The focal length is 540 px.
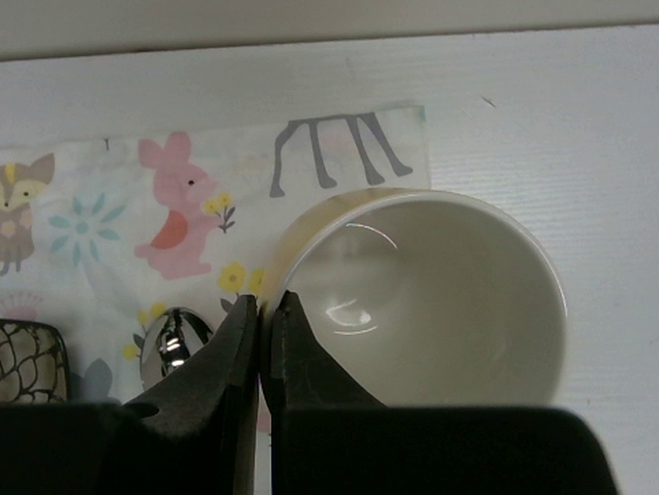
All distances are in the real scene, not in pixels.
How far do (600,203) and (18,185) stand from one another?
29.1cm

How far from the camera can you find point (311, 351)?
0.098 metres

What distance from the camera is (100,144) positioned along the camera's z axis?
26.4 cm

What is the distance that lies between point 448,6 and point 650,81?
0.364 feet

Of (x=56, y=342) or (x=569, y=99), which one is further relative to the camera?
(x=569, y=99)

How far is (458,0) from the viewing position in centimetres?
25.1

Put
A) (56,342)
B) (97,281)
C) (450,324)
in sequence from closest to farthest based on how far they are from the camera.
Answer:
(450,324), (56,342), (97,281)

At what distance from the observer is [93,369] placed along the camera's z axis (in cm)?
25.6

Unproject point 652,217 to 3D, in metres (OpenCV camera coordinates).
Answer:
(0.158, -0.015, 0.275)

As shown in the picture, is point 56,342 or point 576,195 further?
point 576,195

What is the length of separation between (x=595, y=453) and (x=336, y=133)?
24.5 centimetres

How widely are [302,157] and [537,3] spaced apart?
0.133 m

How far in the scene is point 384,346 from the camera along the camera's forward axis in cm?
20.4

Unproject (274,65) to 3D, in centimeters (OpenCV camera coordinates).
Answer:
(-2.8, -9.2, 27.1)

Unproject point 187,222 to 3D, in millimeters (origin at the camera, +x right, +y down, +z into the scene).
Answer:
(-70, -12, 262)

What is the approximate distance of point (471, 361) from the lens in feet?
0.608

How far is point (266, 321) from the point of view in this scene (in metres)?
0.120

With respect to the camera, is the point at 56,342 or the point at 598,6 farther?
the point at 598,6

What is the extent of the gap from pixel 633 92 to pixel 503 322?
0.555 feet

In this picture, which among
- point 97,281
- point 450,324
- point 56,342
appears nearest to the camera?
point 450,324

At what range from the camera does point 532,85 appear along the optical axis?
27.5 cm

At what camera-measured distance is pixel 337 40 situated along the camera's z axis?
0.913ft

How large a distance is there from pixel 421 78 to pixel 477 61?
3.0cm
